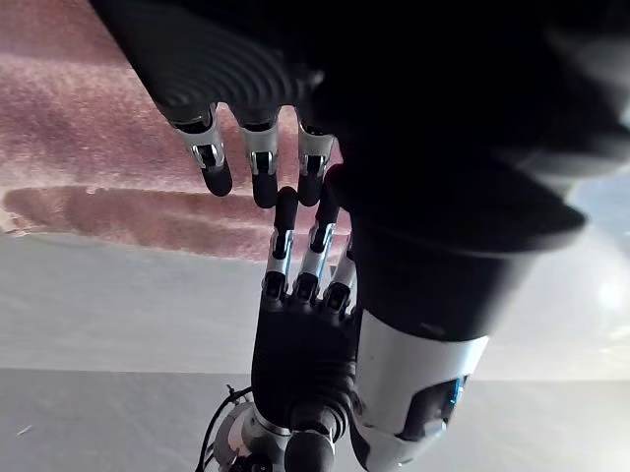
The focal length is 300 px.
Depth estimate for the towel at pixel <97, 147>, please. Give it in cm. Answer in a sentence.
That's 18.5 centimeters.
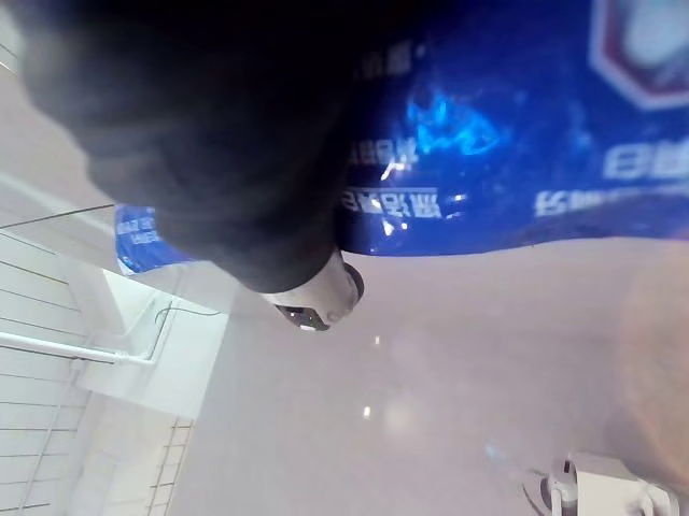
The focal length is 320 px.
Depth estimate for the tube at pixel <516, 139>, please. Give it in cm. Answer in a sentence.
That's 6.5 centimeters.
